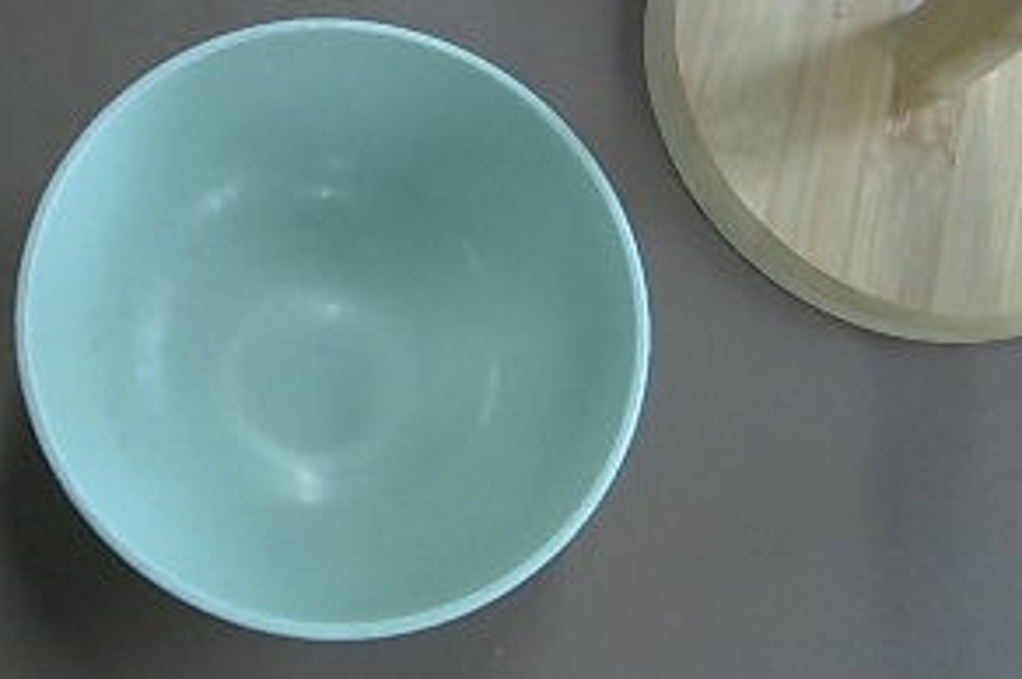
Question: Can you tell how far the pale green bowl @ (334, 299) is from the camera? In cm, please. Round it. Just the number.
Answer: 39

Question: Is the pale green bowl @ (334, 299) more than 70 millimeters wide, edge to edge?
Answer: Yes.

